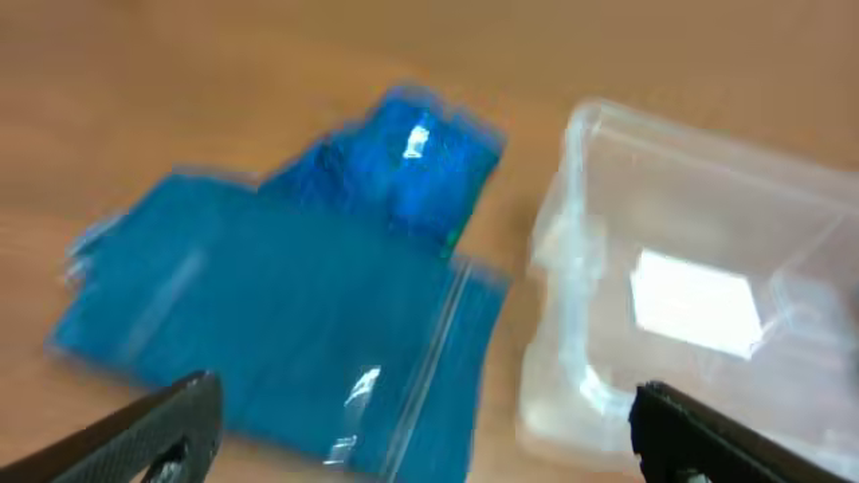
the flat blue bag at pixel column 269, row 334 offset left or right of the jaws (cm): left 11.4
the flat blue bag at pixel column 269, row 334 depth along approach from the fingertips (cm): 17.4
